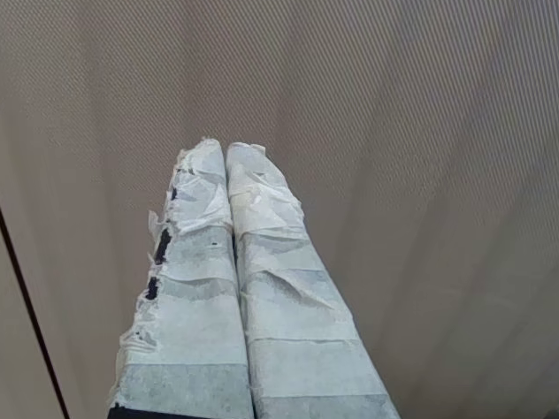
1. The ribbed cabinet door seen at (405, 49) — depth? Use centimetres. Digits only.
25.3
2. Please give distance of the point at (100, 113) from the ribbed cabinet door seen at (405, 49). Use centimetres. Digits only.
13.6
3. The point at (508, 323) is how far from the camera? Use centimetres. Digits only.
40.6
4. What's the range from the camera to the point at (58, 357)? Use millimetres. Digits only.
391
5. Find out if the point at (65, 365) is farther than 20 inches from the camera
no
